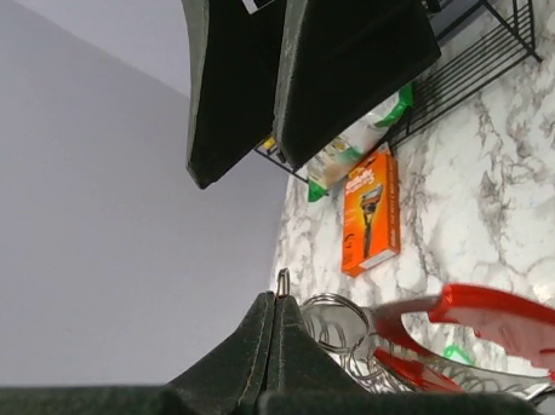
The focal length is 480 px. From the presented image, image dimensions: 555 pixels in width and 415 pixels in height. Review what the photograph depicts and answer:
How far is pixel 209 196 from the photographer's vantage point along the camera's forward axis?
96.7 cm

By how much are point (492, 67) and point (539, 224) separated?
10.72 inches

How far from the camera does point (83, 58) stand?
934mm

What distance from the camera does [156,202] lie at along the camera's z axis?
89.5 cm

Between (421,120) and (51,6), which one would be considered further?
(51,6)

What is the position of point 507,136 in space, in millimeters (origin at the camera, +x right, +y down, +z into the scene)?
(281, -87, 575)

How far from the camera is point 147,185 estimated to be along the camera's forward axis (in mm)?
898

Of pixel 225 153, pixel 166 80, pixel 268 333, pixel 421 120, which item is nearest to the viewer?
pixel 268 333

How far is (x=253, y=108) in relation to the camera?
218 mm

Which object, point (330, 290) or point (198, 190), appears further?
point (198, 190)

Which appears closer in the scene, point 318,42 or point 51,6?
point 318,42

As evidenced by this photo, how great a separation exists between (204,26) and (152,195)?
0.717 metres

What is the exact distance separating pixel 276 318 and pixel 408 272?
53.1cm

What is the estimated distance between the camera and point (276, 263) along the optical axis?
37.95 inches

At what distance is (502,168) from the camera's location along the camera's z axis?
1.835 feet

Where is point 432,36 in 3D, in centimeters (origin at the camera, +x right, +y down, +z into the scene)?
(6.0, -6.6, 18.7)

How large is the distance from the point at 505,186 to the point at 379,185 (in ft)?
0.702

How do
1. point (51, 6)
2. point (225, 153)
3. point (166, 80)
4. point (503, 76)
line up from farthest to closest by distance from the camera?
1. point (166, 80)
2. point (51, 6)
3. point (503, 76)
4. point (225, 153)

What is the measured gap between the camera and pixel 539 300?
442mm

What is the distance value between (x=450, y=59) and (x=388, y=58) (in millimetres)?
633

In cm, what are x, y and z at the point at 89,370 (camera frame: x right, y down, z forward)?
(-28.4, 24.7, 70.7)

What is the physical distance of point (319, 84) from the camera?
0.164 metres

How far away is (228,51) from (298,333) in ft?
0.475
